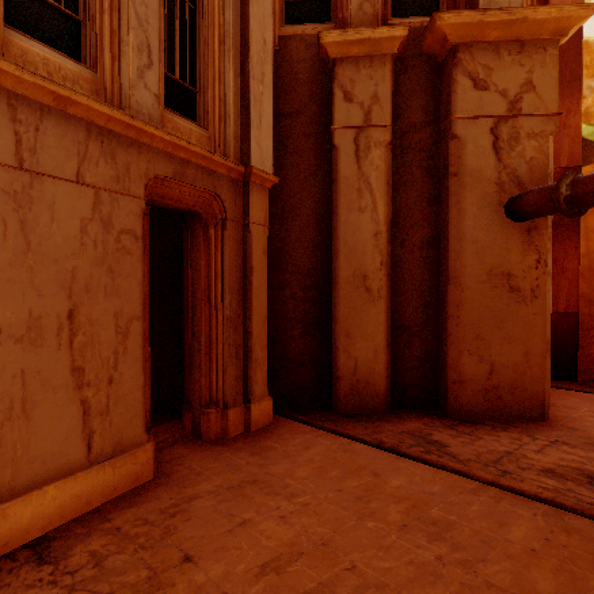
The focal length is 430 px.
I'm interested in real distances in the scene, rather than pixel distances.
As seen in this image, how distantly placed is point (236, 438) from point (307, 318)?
3.07 m

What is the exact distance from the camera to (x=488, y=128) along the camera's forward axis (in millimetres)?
8573

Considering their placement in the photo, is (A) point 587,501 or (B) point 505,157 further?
(B) point 505,157

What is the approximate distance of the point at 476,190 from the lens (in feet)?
28.2

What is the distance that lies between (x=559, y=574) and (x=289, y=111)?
858 centimetres

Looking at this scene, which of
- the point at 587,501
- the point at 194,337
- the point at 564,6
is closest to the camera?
the point at 587,501

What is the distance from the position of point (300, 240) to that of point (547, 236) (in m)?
4.67

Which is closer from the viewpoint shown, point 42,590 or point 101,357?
point 42,590

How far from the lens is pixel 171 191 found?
20.5ft

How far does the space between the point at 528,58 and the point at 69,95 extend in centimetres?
819

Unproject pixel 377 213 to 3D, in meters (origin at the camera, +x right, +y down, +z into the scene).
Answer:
(1.57, -1.66, 8.85)

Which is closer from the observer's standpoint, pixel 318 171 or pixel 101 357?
pixel 101 357

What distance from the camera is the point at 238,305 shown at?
7545 mm

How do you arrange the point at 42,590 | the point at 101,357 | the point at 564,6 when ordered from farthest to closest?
the point at 564,6
the point at 101,357
the point at 42,590

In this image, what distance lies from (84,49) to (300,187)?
4914mm

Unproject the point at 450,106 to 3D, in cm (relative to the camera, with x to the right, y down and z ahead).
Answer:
(290, -364, 863)

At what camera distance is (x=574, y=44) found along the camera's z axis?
12334 mm

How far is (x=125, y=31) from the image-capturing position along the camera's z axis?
527cm

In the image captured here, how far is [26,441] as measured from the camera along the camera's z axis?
4.12m

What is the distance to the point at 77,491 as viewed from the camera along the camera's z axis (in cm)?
461

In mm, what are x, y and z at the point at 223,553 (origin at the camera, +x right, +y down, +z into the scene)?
(-716, 2444, 4047)

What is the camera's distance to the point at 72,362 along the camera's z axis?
15.1 ft

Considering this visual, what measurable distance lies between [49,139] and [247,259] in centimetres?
382
